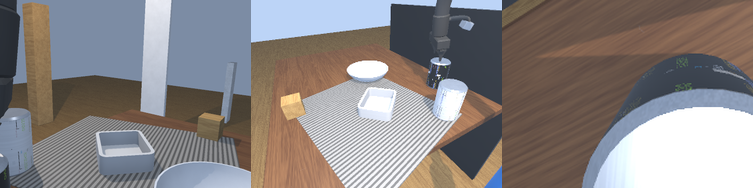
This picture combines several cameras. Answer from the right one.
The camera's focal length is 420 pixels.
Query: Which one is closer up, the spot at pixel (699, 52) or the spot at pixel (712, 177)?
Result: Pretty sure it's the spot at pixel (712, 177).
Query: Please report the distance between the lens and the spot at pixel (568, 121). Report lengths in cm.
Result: 23.2 cm from the camera.
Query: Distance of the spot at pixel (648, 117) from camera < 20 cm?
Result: Yes
